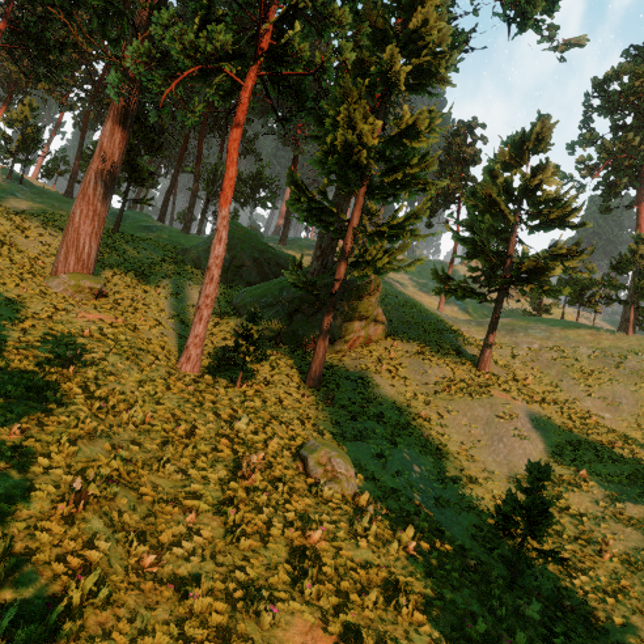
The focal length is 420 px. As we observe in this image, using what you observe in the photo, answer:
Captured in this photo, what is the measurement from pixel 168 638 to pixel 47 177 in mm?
56361

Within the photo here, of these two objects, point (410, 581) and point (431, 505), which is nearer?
point (410, 581)

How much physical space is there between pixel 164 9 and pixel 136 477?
18.4m

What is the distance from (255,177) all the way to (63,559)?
55.2 metres

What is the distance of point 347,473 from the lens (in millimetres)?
13480

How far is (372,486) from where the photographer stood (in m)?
14.8

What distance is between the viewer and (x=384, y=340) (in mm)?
29976

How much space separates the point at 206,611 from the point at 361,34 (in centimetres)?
2304

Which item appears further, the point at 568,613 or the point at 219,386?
the point at 219,386

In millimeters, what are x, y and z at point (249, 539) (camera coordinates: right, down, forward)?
(-1635, 4735, 9475)

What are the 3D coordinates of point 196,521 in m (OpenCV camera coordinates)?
(-2.90, 4.53, 9.78)

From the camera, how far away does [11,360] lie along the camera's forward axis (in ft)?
40.0

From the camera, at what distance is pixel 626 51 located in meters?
49.4

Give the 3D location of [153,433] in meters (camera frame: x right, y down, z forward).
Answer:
(-5.07, 3.31, 12.47)

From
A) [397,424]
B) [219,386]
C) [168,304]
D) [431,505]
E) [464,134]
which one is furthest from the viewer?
[464,134]

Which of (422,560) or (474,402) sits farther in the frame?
(474,402)

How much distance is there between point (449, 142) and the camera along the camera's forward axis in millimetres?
49223

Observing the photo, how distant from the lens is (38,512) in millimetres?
7685

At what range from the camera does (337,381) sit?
2241cm

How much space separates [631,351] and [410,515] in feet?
90.7

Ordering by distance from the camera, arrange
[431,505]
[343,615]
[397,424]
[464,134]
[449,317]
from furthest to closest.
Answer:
[464,134], [449,317], [397,424], [431,505], [343,615]

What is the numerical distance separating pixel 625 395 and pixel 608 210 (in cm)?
3095

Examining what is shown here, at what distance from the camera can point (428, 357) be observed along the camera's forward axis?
27.0 metres
